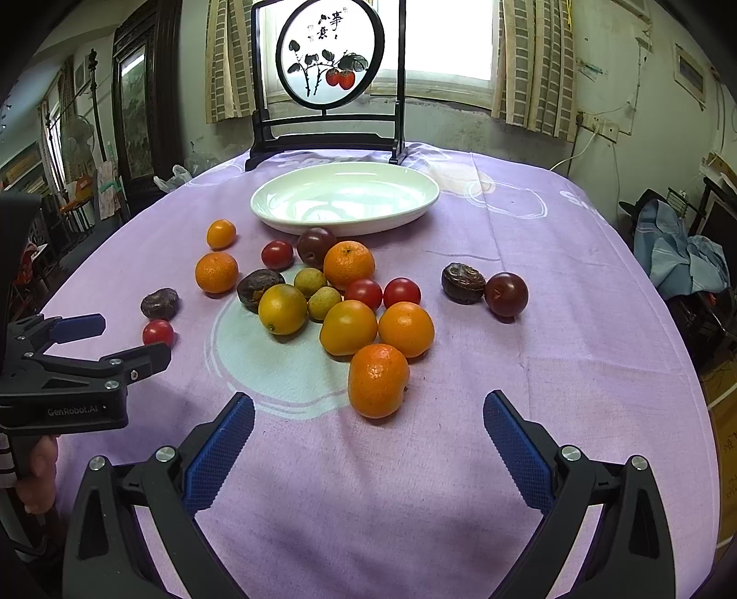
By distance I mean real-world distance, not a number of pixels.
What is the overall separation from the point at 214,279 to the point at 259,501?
0.19m

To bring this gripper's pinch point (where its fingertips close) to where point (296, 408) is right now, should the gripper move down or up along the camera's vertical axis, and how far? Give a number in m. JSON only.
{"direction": "down", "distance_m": 0.024}

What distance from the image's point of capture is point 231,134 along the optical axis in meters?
1.16

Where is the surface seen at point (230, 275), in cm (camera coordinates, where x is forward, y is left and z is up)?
(24.4, 13.2, 3.6)

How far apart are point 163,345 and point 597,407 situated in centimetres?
30.1

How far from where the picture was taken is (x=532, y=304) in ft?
0.78

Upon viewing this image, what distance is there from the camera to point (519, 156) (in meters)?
0.94

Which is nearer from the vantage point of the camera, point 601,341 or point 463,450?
point 463,450

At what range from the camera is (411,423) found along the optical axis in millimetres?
163

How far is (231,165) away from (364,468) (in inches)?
27.95

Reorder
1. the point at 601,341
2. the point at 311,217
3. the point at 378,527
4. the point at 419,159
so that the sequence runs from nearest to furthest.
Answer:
the point at 378,527
the point at 601,341
the point at 311,217
the point at 419,159

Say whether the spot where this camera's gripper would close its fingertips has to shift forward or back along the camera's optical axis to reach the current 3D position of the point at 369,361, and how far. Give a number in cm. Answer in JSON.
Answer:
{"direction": "forward", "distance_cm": 2.4}

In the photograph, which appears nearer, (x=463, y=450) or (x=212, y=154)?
(x=463, y=450)

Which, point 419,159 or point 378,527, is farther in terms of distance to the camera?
point 419,159

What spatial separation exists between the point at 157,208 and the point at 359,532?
0.61 meters

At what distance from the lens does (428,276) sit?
27.0 cm

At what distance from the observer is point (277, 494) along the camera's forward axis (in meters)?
0.13

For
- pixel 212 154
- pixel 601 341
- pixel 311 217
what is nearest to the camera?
pixel 601 341

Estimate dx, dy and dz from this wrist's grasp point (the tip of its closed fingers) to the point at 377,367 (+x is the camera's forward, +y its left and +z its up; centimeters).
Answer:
(2.1, -0.3, 0.8)

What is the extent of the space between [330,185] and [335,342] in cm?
32.8

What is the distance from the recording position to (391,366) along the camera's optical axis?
0.15 metres

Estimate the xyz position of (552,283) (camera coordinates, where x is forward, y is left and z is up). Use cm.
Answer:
(26.1, -19.6, 3.3)

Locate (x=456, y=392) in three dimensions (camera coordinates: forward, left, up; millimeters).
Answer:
(178, -58, -52)

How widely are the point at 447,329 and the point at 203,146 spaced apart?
5.702ft

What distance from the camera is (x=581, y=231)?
34.6cm

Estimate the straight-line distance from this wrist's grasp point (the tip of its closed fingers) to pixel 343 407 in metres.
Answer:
0.05

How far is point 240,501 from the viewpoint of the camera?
0.407 ft
